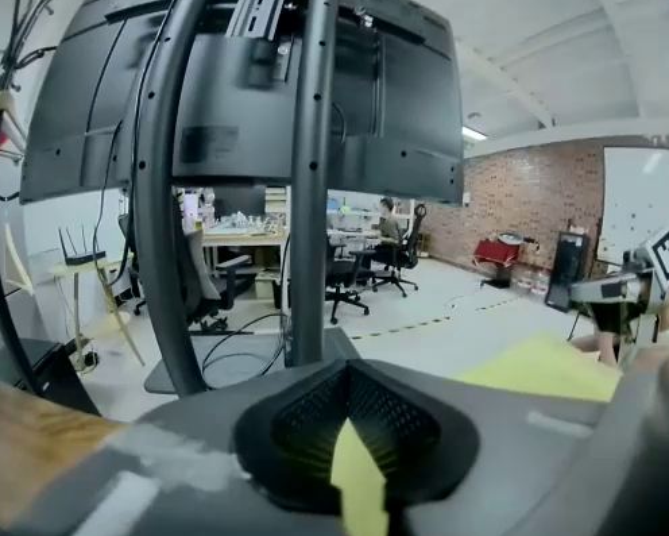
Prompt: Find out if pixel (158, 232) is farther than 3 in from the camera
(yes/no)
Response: yes

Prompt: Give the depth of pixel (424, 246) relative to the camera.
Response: 506.4 cm

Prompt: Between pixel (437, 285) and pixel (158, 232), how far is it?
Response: 320.2 cm

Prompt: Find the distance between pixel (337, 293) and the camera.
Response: 201.9 cm

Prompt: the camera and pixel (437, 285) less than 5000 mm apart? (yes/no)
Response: yes

